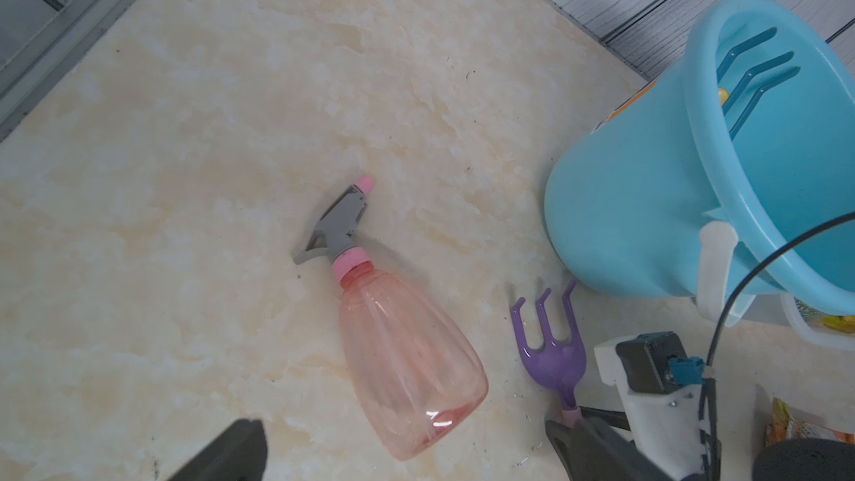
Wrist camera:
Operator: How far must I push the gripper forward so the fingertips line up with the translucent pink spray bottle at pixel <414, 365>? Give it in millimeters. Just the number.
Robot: 89
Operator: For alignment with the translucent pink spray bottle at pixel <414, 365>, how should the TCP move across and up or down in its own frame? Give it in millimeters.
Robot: 5 right / 72 down
